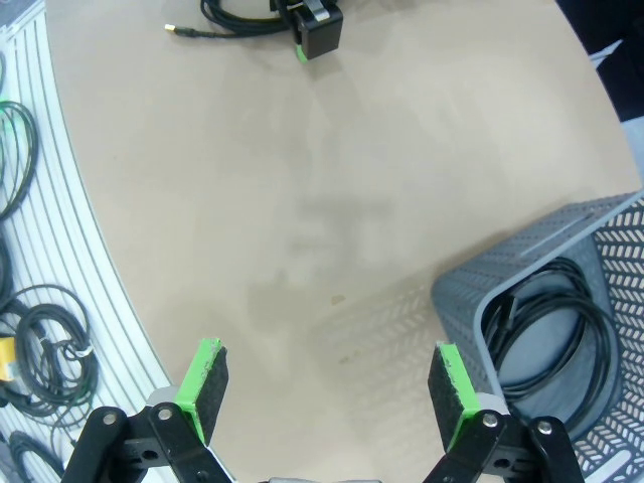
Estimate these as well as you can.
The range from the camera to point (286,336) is 0.33 m.
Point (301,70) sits 0.32 m from the camera.
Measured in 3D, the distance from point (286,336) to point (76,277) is 0.38 m.
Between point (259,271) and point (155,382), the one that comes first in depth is point (259,271).
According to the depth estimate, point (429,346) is 0.33 m from the camera.
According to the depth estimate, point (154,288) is 0.33 m from the camera.
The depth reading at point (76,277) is 0.48 m.
